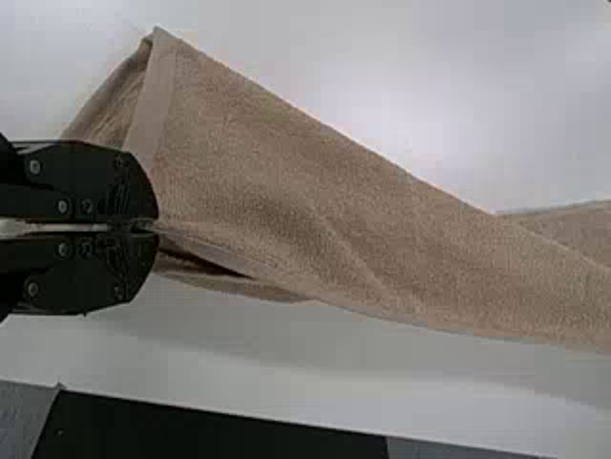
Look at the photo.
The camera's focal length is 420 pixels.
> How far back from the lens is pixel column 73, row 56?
0.254 m or so.
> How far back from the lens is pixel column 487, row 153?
0.409 m or so.
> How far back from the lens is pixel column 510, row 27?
0.476 m or so.
